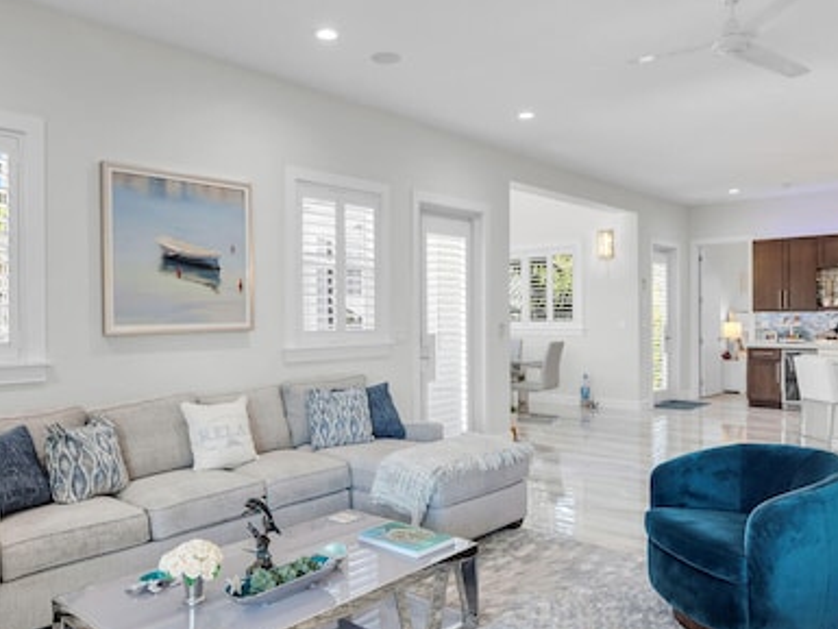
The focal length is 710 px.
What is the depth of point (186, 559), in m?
2.407
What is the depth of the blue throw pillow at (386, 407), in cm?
491.0
